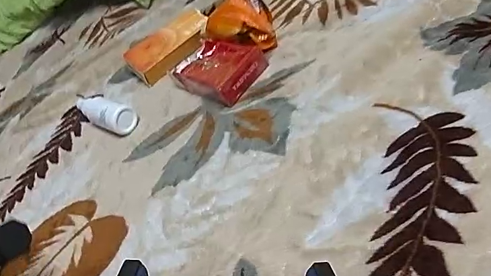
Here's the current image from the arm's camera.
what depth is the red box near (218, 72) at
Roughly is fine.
About 359 millimetres
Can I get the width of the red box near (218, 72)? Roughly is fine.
About 64 millimetres
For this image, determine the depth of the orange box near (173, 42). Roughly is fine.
About 432 millimetres
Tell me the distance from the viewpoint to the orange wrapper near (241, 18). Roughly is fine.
About 360 millimetres
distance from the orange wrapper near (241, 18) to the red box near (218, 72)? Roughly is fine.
About 56 millimetres
